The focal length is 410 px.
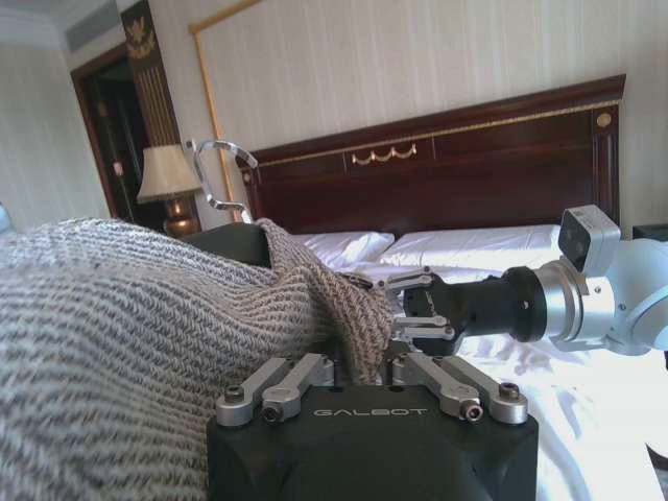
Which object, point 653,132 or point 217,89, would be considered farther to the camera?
point 217,89

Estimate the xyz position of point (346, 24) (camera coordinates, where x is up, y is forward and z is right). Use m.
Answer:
(1.122, 1.974, 0.046)

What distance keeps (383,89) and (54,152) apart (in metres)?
2.756

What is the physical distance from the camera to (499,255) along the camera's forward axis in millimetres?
1411

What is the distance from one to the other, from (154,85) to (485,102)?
2.196 meters

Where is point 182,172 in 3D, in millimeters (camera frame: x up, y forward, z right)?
(525, 2564, -966)

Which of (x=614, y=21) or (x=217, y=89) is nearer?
(x=614, y=21)

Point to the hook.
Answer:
(199, 171)

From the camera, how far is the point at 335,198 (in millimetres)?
2222

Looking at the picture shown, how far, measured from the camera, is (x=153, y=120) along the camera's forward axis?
9.450 ft

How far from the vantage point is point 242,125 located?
2.485 metres

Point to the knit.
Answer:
[126, 334]

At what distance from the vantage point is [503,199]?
177.0 centimetres

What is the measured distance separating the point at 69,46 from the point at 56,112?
0.520 metres

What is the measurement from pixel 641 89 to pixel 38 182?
3.772 meters

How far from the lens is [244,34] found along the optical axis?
2.296 meters

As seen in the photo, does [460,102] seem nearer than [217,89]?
Yes

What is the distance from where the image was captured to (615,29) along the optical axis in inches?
57.52

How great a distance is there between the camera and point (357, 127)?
209.3 centimetres
